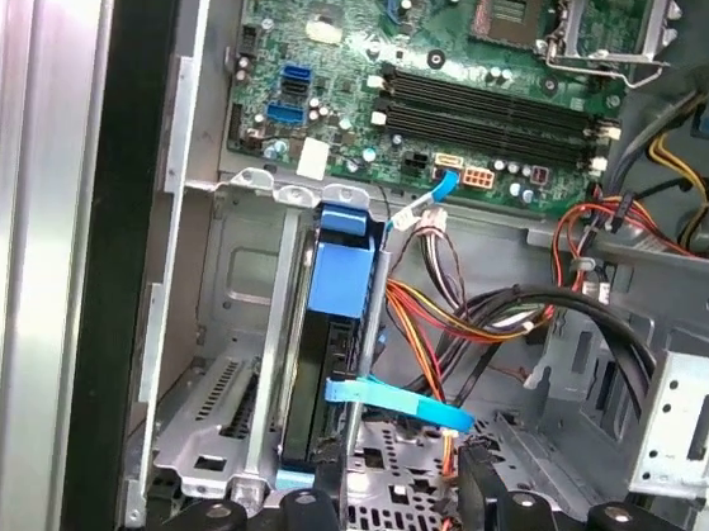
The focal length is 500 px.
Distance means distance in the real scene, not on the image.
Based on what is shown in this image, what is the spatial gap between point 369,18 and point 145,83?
194 millimetres

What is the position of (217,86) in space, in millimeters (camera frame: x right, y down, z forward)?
(-77, -100, 285)

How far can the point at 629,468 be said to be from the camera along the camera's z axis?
0.671ft

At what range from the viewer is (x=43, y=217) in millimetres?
164

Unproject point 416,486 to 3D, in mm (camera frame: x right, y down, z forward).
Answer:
(31, 109, 243)

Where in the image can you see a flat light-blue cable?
(397, 398)

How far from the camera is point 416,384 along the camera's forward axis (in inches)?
11.30

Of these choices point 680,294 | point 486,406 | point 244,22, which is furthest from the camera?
point 486,406

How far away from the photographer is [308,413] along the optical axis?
0.202 meters

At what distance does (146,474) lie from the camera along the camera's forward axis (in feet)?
0.616

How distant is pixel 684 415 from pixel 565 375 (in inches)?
4.19

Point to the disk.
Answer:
(327, 363)

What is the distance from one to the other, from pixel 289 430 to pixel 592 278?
0.711 feet

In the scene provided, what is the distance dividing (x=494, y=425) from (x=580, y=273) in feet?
0.404

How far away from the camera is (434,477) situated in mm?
256

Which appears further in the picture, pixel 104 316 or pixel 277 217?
pixel 277 217

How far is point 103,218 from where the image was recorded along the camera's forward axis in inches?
6.60

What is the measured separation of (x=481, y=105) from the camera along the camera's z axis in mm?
317

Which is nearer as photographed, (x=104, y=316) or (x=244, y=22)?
(x=104, y=316)
